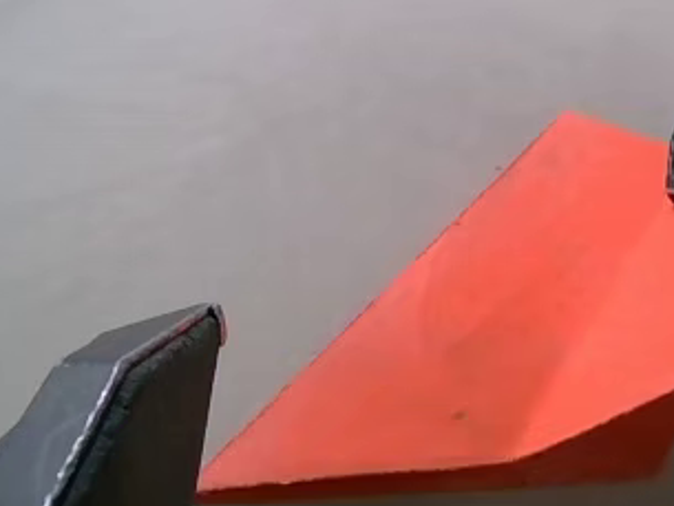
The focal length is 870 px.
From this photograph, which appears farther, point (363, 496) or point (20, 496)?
point (363, 496)

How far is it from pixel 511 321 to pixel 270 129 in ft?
0.257

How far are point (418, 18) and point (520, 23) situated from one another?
0.115 ft

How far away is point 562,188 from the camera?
228 millimetres

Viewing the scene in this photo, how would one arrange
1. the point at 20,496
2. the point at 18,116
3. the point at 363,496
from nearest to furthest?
1. the point at 20,496
2. the point at 363,496
3. the point at 18,116

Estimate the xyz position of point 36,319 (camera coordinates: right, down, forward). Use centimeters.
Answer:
(-5.8, 1.3, 17.7)

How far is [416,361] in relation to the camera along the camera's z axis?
0.617ft

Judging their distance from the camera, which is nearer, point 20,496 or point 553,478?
point 20,496

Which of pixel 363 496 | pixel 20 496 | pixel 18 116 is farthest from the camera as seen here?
pixel 18 116

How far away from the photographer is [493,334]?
0.638ft

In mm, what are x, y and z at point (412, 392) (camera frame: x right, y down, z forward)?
(16, 29, 182)

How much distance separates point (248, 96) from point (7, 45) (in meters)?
0.059

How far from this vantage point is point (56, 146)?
0.208m

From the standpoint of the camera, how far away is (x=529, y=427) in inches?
7.01

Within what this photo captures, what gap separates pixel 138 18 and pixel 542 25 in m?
0.126

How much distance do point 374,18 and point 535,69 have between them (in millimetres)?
51

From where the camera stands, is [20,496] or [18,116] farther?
[18,116]

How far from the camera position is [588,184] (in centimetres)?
22.8

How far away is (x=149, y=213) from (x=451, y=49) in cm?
11.2

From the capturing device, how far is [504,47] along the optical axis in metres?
0.268

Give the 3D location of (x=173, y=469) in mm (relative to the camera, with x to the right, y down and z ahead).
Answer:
(-15, 21, 86)

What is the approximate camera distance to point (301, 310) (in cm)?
18.8

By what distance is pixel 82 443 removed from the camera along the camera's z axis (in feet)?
0.231
